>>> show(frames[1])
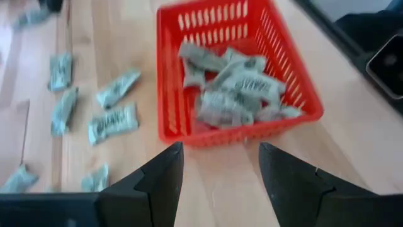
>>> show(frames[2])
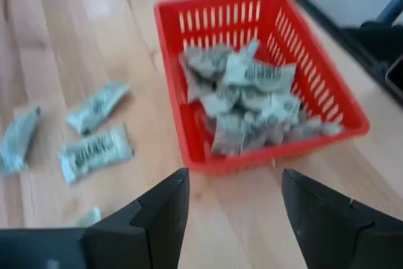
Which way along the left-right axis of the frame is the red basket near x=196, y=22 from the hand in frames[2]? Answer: left
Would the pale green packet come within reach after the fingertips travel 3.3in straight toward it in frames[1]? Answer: no
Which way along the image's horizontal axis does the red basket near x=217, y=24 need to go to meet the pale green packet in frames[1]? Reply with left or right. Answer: left
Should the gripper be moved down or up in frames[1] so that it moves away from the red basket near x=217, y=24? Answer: down
